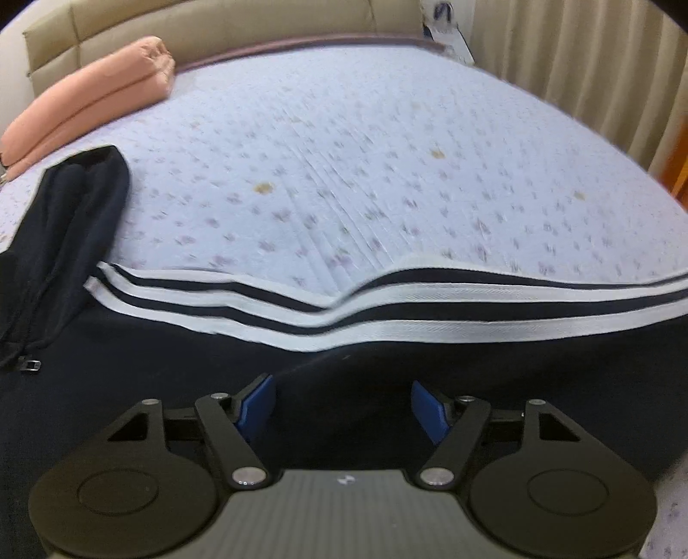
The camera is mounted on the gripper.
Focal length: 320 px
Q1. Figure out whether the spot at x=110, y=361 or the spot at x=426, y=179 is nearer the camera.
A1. The spot at x=110, y=361.

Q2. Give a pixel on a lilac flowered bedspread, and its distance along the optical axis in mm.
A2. x=387, y=150, 377mm

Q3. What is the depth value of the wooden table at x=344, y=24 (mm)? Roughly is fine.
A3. I don't see a wooden table.

